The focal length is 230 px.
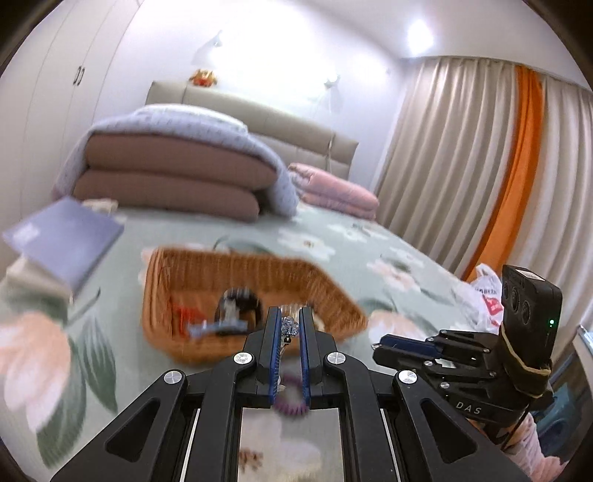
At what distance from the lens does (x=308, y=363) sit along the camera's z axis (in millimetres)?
77

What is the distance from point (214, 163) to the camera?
62.0cm

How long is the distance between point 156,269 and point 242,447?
0.744ft

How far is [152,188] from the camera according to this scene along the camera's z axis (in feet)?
1.79

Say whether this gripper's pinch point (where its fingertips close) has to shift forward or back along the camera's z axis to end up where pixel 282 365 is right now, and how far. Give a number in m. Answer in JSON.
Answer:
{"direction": "forward", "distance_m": 0.140}

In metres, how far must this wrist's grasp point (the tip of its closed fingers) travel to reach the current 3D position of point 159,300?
0.18

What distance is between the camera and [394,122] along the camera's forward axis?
2.14 meters

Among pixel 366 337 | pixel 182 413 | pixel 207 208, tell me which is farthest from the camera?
pixel 207 208

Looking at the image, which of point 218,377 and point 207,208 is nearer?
point 218,377

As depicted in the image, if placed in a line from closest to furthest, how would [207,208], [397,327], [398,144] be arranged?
[397,327] → [207,208] → [398,144]

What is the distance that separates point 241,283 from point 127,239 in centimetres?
28.1

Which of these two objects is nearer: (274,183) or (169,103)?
(274,183)

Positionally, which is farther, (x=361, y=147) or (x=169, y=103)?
(x=361, y=147)

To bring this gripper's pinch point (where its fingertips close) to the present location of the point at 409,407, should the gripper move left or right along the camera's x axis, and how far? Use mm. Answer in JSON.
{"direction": "right", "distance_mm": 36}

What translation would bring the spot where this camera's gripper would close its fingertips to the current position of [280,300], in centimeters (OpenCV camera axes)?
(-1.9, 4.6, 25.5)

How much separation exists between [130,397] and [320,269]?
0.36m

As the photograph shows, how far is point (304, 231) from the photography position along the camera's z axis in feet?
2.75

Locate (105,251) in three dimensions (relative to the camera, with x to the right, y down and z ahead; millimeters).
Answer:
(-353, -4, 329)

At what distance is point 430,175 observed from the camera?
167.7 centimetres

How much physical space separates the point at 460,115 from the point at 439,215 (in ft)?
3.27

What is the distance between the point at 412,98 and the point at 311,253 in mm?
2408

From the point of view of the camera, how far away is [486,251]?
126.4cm

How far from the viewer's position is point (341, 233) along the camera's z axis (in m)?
1.02

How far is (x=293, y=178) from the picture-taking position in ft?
5.26

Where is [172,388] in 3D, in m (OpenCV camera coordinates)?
(-0.041, 0.046, 0.060)

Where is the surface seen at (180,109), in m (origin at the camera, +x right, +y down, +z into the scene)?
(-0.593, -0.767, 0.938)

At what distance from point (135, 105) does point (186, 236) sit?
1.65 meters
